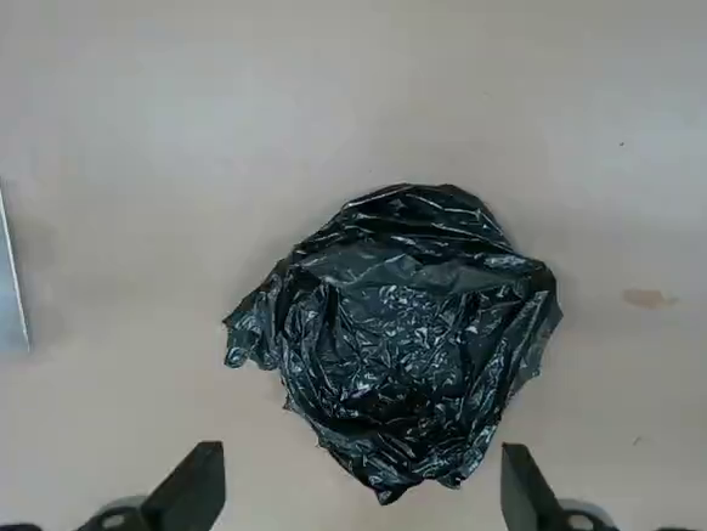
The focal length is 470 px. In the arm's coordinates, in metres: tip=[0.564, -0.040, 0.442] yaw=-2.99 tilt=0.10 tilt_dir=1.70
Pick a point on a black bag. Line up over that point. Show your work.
Black bag: at (403, 322)
Spot straight below the gripper: (388, 277)
Offset right in the picture ≈ 0.016 m
Offset up in the picture ≈ -0.082 m
Picture right, in the arm's axes = (cos(yaw), sin(yaw)) = (cos(-2.99), sin(-2.99)) = (-0.989, -0.151)
Picture up, in the arm's axes = (-sin(yaw), cos(yaw)) = (0.151, -0.989)
Move = offset right × picture right + offset up × picture up = 0.016 × (-0.989, -0.151) + (-0.082) × (0.151, -0.989) = (-0.028, 0.079) m
New position = tip + move = (0.564, -0.040) + (-0.028, 0.079) = (0.536, 0.039) m
Length of the move = √((-0.028)² + 0.079²) = 0.084 m
Lined up before the move (within 0.02 m)? 0.084 ≥ 0.02, so no
